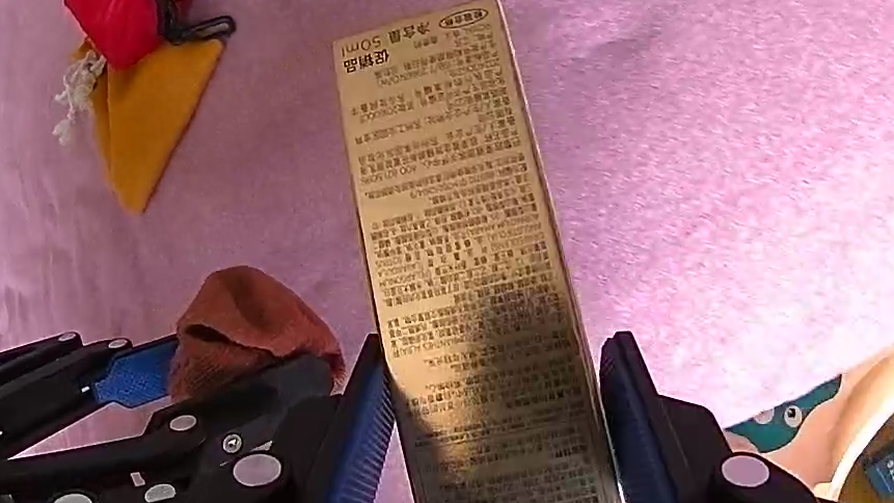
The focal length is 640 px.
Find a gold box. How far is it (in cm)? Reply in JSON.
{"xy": [479, 313], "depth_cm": 10.7}
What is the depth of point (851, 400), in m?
0.598
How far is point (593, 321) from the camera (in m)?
0.235
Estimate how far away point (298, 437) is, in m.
0.087
